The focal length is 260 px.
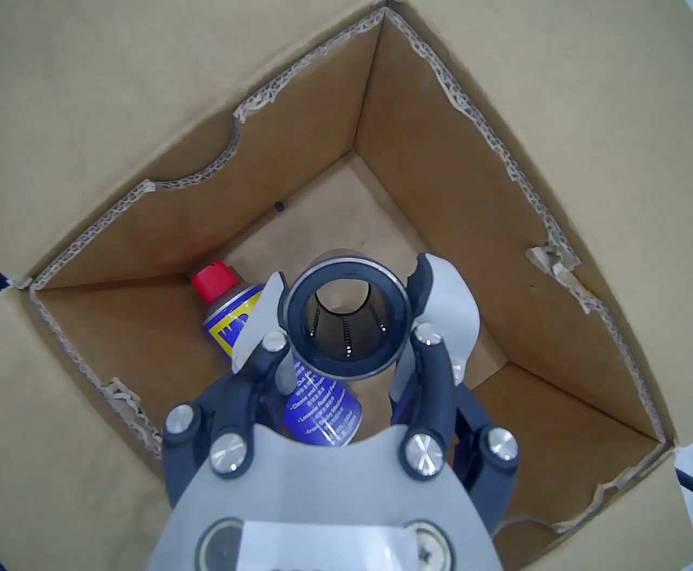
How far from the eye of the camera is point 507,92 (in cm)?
10.9

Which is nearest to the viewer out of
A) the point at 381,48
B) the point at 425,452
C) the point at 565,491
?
the point at 425,452

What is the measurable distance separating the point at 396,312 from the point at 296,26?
0.13m

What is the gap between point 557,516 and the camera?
5.72 inches

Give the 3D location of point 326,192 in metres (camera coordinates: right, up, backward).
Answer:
(-0.011, 0.087, -0.265)

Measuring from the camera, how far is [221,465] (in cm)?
5.3

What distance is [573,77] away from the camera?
0.343ft

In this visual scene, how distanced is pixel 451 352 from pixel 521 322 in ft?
0.56

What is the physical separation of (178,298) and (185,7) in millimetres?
198

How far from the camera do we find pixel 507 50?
0.349 ft

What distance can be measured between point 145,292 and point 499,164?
24.4cm

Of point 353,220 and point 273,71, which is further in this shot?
point 353,220

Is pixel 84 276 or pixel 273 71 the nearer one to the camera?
pixel 273 71

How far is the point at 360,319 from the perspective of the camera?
139 mm

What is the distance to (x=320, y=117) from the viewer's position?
15.9 cm

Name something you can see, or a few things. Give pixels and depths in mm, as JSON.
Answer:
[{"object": "hollow metal cylinder", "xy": [346, 371], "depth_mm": 107}, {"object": "box", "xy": [449, 190], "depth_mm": 176}]

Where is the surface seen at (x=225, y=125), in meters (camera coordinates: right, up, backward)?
(-0.051, 0.070, -0.117)

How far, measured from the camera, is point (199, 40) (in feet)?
0.34
